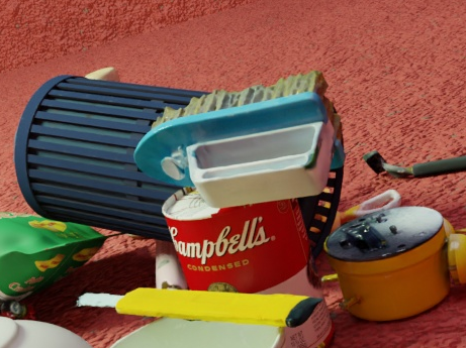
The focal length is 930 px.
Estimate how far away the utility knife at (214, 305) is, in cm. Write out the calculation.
Edge pixels: (76, 301), (314, 311)
True size across the line of sight ~ 14.4 cm
Size in pixels = sqrt((314 - 76)**2 + (311 - 301)**2) = 238 px
Distance from the camera = focal length * true size / size in pixels = 930 * 14.4 / 238 = 56.3 cm
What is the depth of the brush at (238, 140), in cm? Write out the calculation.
Edge pixels: (134, 161), (340, 120)
True size across the line of sight ~ 12.8 cm
Size in pixels = sqrt((340 - 134)**2 + (161 - 120)**2) = 210 px
Distance from the camera = focal length * true size / size in pixels = 930 * 12.8 / 210 = 56.7 cm
